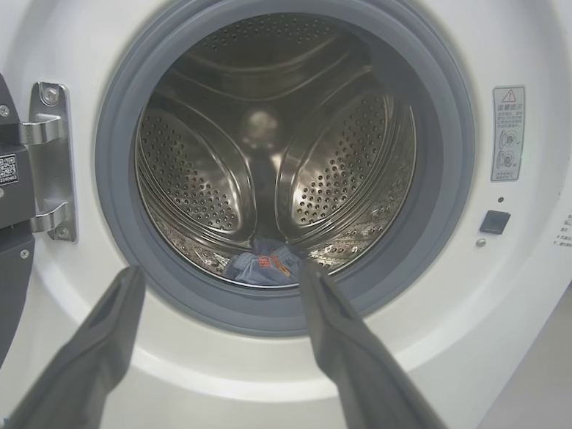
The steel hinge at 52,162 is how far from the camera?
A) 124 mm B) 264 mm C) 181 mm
B
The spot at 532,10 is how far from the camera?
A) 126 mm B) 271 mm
B
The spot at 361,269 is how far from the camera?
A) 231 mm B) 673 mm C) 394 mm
C
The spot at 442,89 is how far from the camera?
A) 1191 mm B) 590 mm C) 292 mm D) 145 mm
C
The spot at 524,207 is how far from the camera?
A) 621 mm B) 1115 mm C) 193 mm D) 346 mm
D
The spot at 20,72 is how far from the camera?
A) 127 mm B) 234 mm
B
